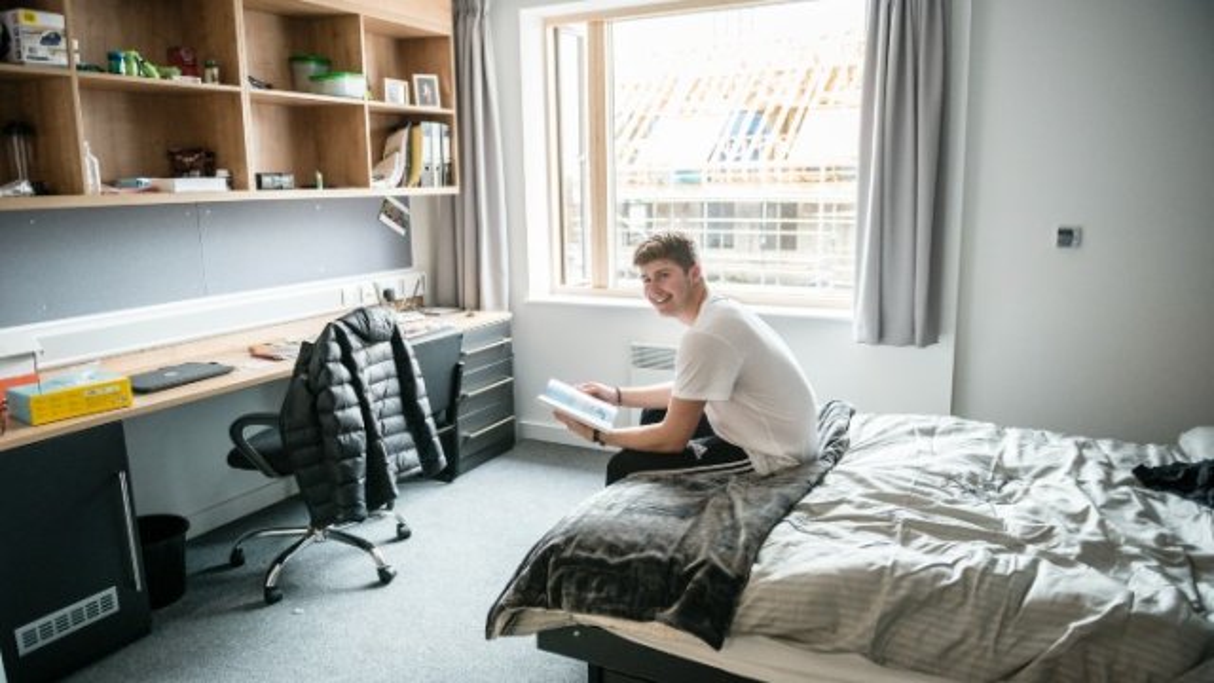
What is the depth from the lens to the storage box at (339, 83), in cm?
350.6
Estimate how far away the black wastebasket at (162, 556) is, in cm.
279.5
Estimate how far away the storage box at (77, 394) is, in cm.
237.9
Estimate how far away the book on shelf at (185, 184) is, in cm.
293.0
